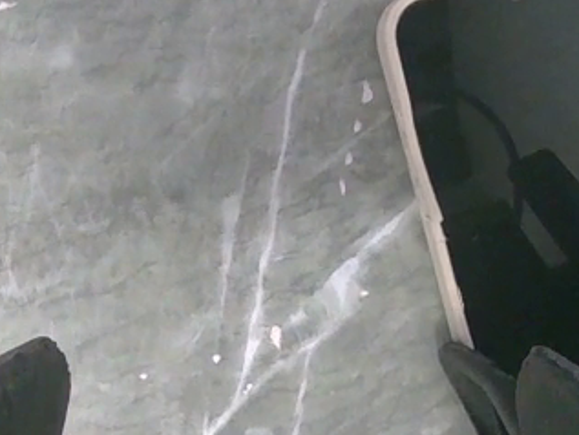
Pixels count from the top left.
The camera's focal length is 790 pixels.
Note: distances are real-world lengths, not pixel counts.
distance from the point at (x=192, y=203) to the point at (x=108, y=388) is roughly 2.5 inches
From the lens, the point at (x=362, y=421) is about 10.3 inches away.
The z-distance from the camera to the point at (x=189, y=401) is 9.8 inches.
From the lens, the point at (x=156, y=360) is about 9.7 inches away.
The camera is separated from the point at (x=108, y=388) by 9.6 inches.
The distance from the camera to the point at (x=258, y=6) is 9.5 inches.
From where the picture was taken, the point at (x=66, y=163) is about 9.2 inches away.
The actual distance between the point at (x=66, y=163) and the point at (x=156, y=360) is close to 2.6 inches.
